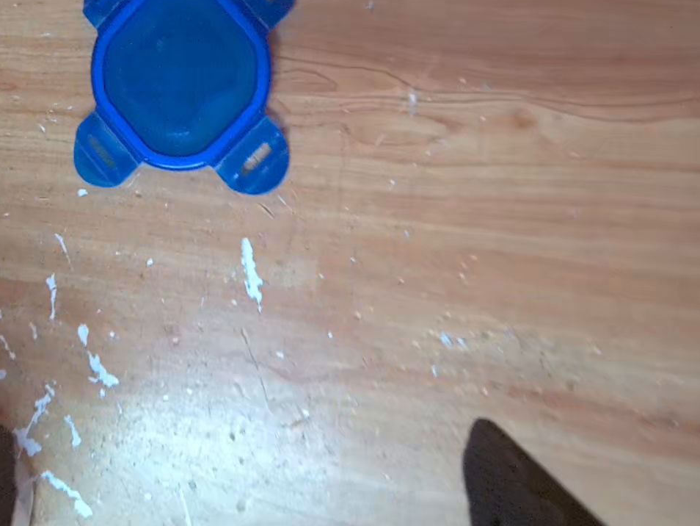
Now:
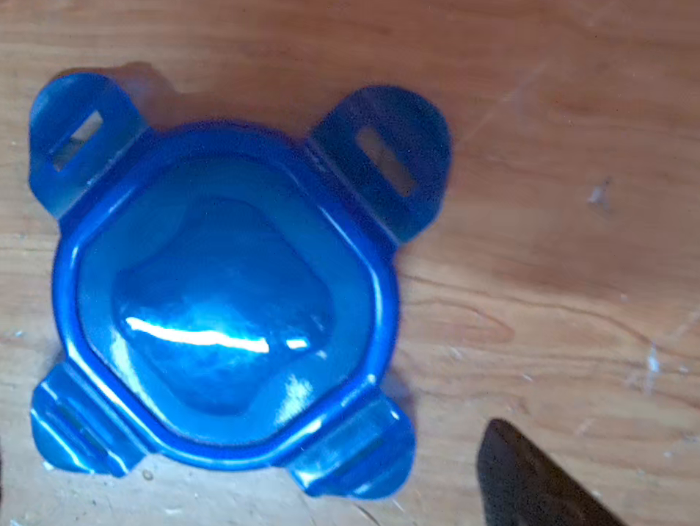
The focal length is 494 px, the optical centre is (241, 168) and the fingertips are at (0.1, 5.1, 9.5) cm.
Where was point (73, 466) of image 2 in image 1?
[95, 182]
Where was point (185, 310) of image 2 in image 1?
[159, 73]
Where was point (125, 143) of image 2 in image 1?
out of view
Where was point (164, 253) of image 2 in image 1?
[150, 43]
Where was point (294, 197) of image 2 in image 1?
[217, 8]
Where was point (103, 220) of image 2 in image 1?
[119, 25]
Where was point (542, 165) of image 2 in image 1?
out of view
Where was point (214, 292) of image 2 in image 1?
[175, 62]
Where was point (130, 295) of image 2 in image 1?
[131, 68]
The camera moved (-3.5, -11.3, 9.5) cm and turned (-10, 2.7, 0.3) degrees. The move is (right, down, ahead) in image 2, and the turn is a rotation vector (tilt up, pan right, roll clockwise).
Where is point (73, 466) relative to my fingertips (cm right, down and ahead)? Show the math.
Same point in image 1: (95, 182)
Lens distortion: small
Without the rotation = (95, 182) rotated by (10, -2.7, -0.3) degrees = (67, 96)
Disparity in y = 96 - 466 = -370 px
Pixels from centre = 96 - 168 = -72 px
Depth = (focal length * move down - pixels from centre * move ahead) / disparity = (494 * (-11.3) - (-72) * 9.5) / (-370) = (-5582.2 - (-684)) / (-370) = -4898.2 / (-370) = 13.2 cm
Right of the camera ~ -4.5 cm
Down from the camera ~ 7.4 cm
Offset = (right, down, depth) - fingertips = (-4.5, 7.4, 13.2) - (0.1, 5.1, 9.5) = (-4.6, 2.3, 3.7) cm
If I closed now, would that point be between the fingertips? no
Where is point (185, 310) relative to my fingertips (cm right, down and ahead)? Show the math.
Same point in image 1: (159, 73)
Lens distortion: small
Without the rotation = (159, 73) rotated by (10, -2.7, -0.3) degrees = (129, -21)
Disparity in y = -21 - 310 = -331 px
Pixels from centre = -21 - 168 = -189 px
Depth = (focal length * move down - pixels from centre * move ahead) / disparity = (494 * (-11.3) - (-189) * 9.5) / (-331) = (-5582.2 - (-1795.5)) / (-331) = -3786.7 / (-331) = 11.4 cm
Right of the camera ~ -1.3 cm
Down from the camera ~ 3.1 cm
Offset = (right, down, depth) - fingertips = (-1.3, 3.1, 11.4) - (0.1, 5.1, 9.5) = (-1.4, -2.0, 1.9) cm
If I closed now, would that point be between the fingertips? no
